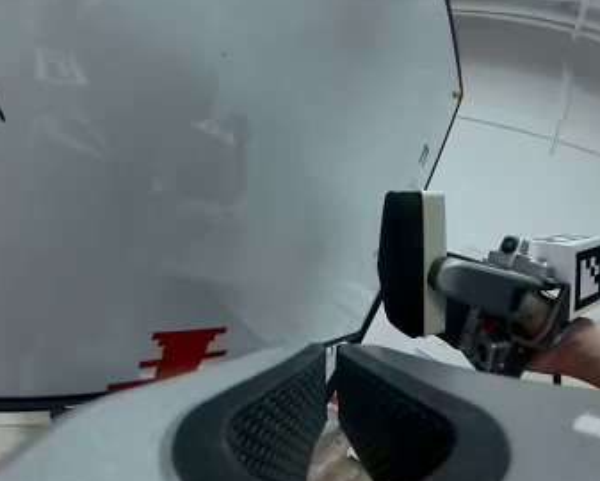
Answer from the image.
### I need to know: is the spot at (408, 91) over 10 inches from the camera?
Yep.

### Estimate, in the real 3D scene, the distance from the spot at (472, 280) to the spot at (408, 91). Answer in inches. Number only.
19.3

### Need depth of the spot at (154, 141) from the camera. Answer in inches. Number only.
8.3

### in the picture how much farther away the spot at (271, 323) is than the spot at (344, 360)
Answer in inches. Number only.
14.1

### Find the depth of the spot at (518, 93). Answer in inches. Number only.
53.4

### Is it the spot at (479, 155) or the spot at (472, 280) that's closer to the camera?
spot at (472, 280)

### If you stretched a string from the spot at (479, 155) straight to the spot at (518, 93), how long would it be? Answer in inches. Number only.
24.2

